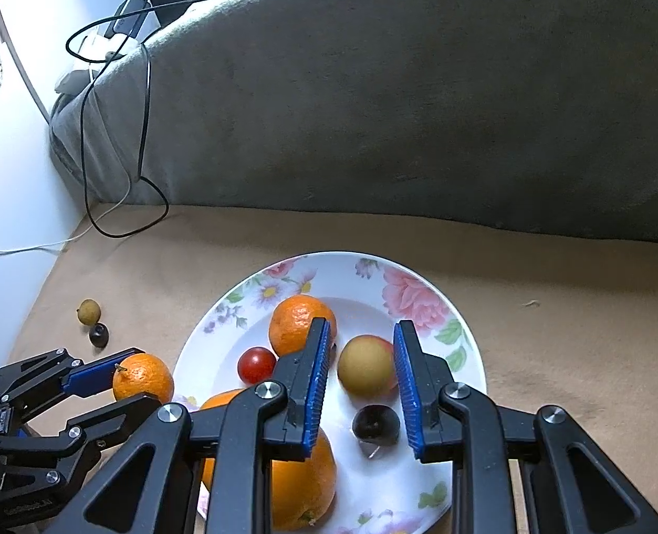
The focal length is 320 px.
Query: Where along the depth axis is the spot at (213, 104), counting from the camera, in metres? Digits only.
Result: 0.214
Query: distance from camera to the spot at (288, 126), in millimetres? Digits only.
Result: 209
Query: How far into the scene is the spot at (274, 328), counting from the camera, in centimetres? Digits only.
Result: 17.8
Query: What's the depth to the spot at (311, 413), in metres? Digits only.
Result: 0.078
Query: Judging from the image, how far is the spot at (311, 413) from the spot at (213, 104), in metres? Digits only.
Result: 0.226
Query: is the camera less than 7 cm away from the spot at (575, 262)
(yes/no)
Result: no
